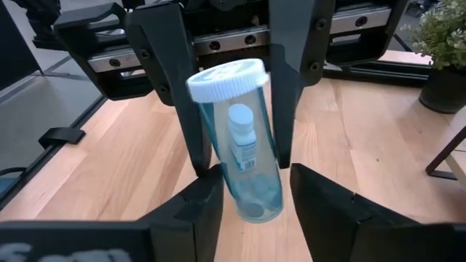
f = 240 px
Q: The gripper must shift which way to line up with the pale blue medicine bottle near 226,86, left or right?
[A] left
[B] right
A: [A]
